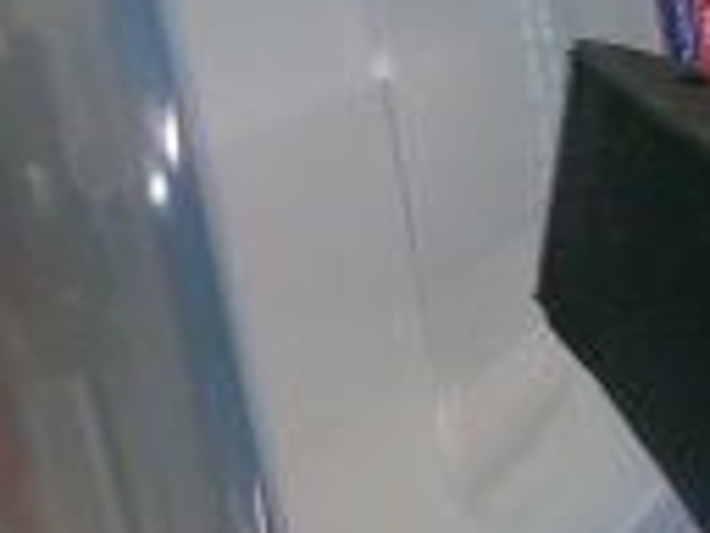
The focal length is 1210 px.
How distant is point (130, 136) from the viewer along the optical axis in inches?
3.28

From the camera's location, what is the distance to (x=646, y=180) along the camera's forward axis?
94 mm

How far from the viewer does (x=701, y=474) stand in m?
0.091

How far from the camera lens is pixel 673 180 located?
0.299ft
